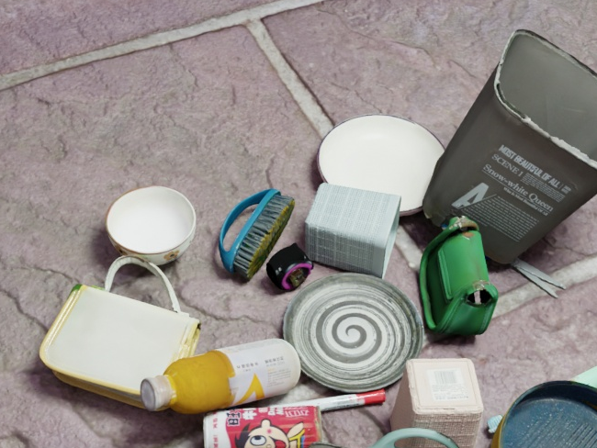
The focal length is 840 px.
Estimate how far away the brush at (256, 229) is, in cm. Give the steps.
Opposite edges: (274, 189), (227, 271)
Physical size across the view ≈ 12.7 cm
Apparent size = √((274 − 227)² + (271 − 189)²) = 95 px
Distance = focal length × physical size ÷ apparent size = 840 × 12.7 ÷ 95 = 112.3 cm
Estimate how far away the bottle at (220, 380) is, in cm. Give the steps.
Opposite edges: (141, 396), (300, 361)
Physical size across the view ≈ 18.5 cm
Apparent size = √((300 − 141)² + (396 − 361)²) = 163 px
Distance = focal length × physical size ÷ apparent size = 840 × 18.5 ÷ 163 = 95.3 cm
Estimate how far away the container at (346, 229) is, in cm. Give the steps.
Opposite edges: (305, 221), (395, 237)
Physical size across the view ≈ 12.2 cm
Apparent size = √((395 − 305)² + (237 − 221)²) = 91 px
Distance = focal length × physical size ÷ apparent size = 840 × 12.2 ÷ 91 = 112.6 cm
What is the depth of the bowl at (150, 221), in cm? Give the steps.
Opposite edges: (105, 225), (196, 225)
Physical size across the view ≈ 11.9 cm
Apparent size = 196 − 105 = 91 px
Distance = focal length × physical size ÷ apparent size = 840 × 11.9 ÷ 91 = 109.8 cm
